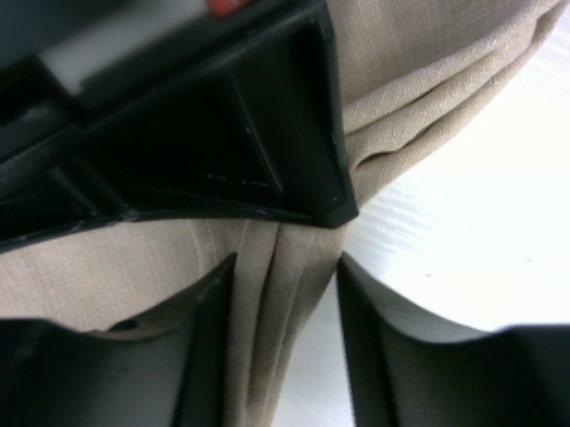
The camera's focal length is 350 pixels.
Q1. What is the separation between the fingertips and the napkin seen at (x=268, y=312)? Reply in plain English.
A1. 24 millimetres.

